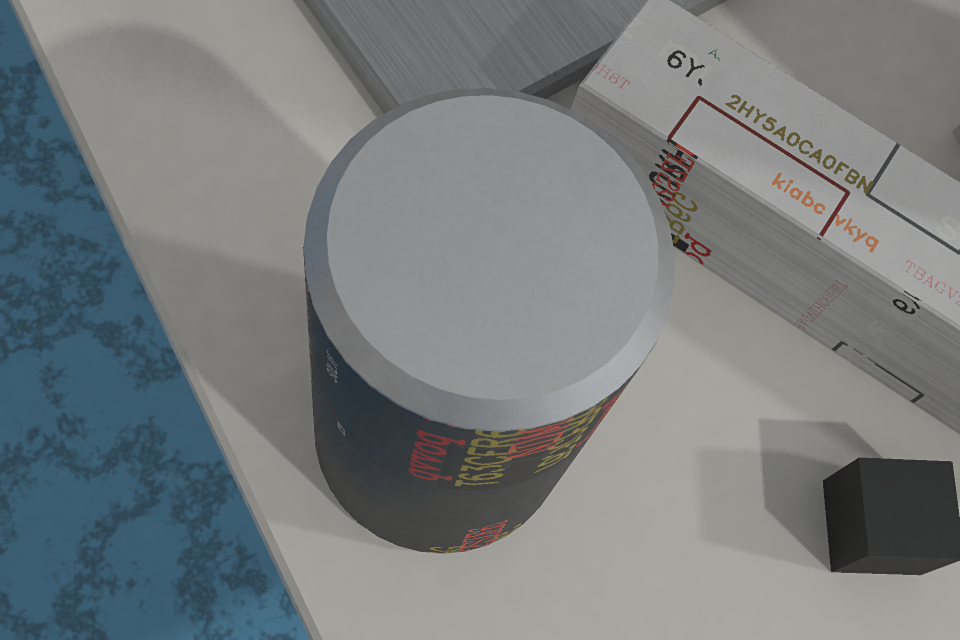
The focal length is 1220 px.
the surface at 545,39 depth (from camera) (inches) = 14.1
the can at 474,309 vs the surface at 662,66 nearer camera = can at 474,309
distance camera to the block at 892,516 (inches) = 12.0
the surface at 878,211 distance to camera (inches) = 12.3
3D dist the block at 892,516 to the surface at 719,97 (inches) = 4.5
